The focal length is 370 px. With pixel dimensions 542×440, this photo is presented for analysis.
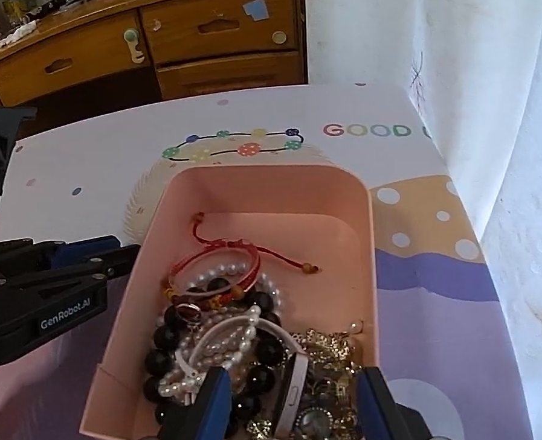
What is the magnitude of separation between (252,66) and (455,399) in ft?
2.59

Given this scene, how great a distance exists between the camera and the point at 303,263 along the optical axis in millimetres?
234

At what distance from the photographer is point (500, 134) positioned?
0.25 m

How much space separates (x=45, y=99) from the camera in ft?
2.75

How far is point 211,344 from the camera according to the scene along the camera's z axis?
6.63 inches

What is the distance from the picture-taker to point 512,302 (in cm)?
18.0

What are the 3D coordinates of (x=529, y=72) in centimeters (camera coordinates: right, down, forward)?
(18.7, -12.1, 21.2)

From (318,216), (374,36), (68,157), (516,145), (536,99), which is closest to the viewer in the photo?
(536,99)

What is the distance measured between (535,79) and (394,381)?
0.17 metres

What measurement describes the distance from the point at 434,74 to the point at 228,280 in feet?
0.77

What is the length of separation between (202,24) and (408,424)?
2.709 feet

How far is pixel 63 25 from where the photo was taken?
0.69 metres

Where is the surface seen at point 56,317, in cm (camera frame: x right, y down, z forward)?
(-9.9, 4.1, 14.4)

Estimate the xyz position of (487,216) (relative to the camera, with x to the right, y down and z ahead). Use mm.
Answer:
(163, -8, 247)

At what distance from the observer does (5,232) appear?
30.6cm

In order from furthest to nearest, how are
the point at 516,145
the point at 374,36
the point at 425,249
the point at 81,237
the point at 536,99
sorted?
the point at 374,36 → the point at 81,237 → the point at 425,249 → the point at 516,145 → the point at 536,99

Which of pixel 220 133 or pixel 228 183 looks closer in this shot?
pixel 228 183

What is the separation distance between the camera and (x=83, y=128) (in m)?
0.41

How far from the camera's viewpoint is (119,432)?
153 mm

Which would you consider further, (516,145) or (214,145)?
(214,145)

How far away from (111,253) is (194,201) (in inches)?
2.78

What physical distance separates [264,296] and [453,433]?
13.0cm

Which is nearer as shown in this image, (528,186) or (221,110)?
(528,186)
